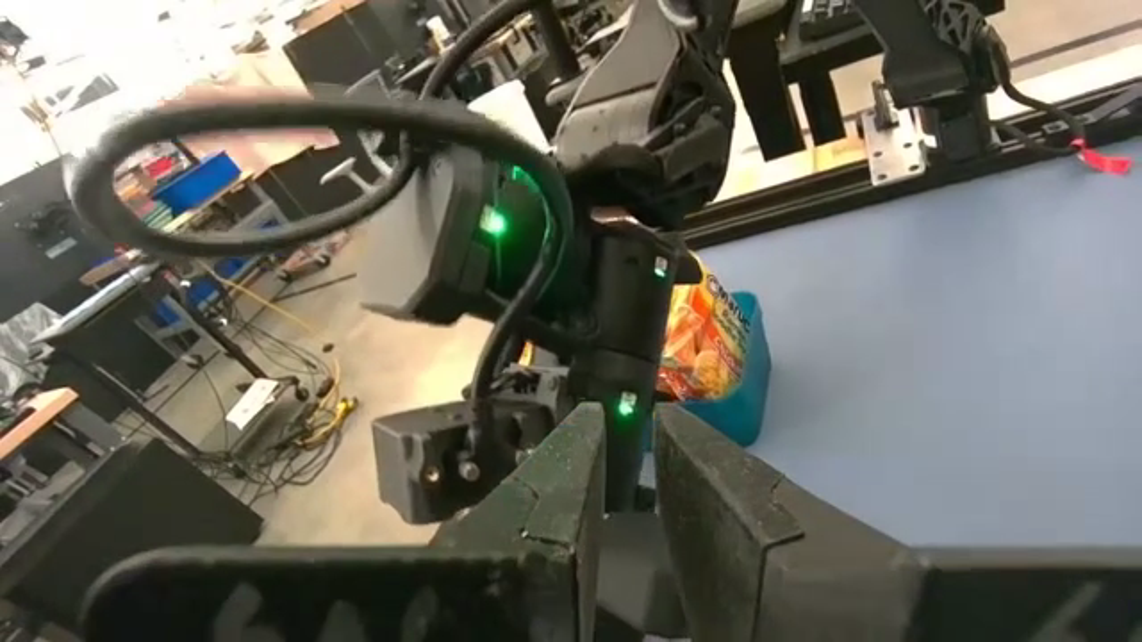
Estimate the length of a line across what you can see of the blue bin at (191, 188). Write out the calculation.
Actual size ~ 53.3 cm
Edge pixels: (167, 204), (232, 162)
Size in the image = sqrt((232 - 167)**2 + (204 - 162)**2) = 77 px
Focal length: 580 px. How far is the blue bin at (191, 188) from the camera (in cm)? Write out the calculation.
Distance from the camera = focal length * actual size / size in the image = 580 * 53.3 / 77 = 401.5 cm
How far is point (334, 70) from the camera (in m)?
4.163
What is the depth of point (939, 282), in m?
0.489
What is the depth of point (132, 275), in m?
2.560
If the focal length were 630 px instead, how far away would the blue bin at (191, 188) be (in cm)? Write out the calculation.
Distance from the camera = focal length * actual size / size in the image = 630 * 53.3 / 77 = 436.1 cm
